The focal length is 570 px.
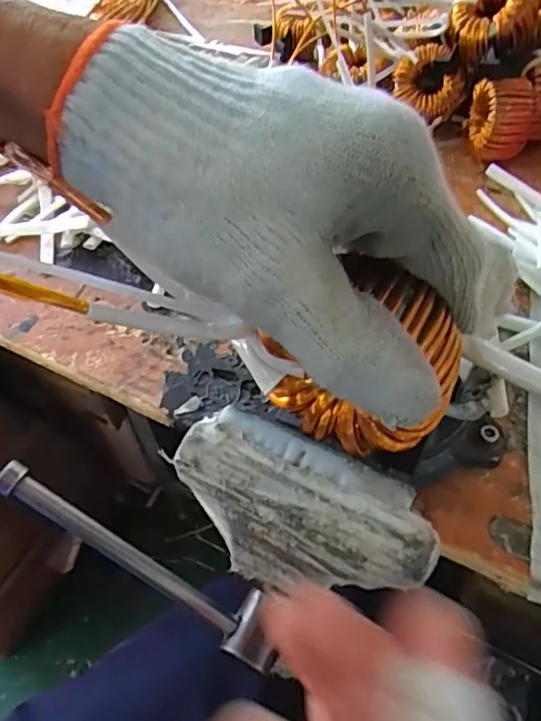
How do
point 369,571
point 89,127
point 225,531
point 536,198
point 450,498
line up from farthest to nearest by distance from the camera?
point 536,198
point 450,498
point 225,531
point 369,571
point 89,127

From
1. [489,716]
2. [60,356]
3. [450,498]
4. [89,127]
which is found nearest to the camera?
[489,716]

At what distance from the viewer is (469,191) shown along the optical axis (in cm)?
53.0

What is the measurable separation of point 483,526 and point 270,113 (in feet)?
0.887

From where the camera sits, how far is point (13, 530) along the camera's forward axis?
2.907 feet

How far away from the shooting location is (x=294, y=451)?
0.741 ft

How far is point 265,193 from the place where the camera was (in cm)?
15.9

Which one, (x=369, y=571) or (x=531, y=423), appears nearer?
(x=369, y=571)

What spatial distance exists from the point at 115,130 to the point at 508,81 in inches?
18.28

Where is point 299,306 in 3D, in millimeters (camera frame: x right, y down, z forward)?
(8, -15, 161)

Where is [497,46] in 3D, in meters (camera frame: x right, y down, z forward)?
(0.200, -0.276, 0.504)

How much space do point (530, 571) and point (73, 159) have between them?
0.307 m

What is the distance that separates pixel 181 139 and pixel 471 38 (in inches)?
18.02

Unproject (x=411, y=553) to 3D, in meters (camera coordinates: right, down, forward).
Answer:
(0.050, 0.069, 0.204)

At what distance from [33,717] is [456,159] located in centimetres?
60.3

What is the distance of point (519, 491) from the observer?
34.7 cm

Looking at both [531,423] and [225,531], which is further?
[531,423]

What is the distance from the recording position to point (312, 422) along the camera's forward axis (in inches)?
8.84

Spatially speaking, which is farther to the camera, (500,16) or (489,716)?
(500,16)

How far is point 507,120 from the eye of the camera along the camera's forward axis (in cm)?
51.9

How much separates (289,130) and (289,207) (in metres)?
0.021

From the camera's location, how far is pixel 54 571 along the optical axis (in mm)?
1058

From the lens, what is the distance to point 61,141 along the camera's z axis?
0.167 metres
